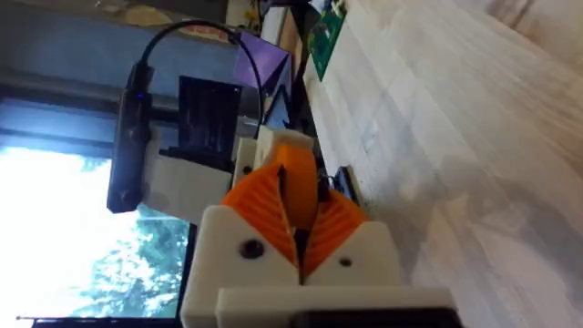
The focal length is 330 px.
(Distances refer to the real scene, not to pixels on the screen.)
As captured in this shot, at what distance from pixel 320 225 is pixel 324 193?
0.022 meters

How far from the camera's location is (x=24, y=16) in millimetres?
2620

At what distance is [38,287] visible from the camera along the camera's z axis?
3311mm

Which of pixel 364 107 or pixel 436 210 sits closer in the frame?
pixel 436 210

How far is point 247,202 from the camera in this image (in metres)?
0.168

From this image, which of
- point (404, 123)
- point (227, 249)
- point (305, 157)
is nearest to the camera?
point (227, 249)

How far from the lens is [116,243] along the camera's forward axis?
3.476 meters

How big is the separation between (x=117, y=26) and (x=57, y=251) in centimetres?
229.5

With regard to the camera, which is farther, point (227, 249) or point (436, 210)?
point (436, 210)

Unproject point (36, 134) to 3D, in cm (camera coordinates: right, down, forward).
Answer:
(-239.4, -22.9, 308.1)

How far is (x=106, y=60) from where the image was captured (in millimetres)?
2859

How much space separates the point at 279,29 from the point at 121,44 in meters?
1.594

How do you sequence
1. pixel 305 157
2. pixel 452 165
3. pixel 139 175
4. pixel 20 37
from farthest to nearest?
1. pixel 20 37
2. pixel 139 175
3. pixel 452 165
4. pixel 305 157

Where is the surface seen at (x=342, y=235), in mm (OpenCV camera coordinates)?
(23, 36, 158)

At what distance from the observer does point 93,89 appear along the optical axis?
2967 millimetres

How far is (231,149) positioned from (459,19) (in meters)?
2.002

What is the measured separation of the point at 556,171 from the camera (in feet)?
0.716

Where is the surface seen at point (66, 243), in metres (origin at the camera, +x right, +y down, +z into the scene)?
(-2.309, 0.857, 3.363)

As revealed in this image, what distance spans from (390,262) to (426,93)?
27.5cm

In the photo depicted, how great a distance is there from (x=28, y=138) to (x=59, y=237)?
101.8cm

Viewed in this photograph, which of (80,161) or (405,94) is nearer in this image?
(405,94)

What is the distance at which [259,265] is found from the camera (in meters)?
0.134

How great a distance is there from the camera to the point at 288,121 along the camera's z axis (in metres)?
0.839
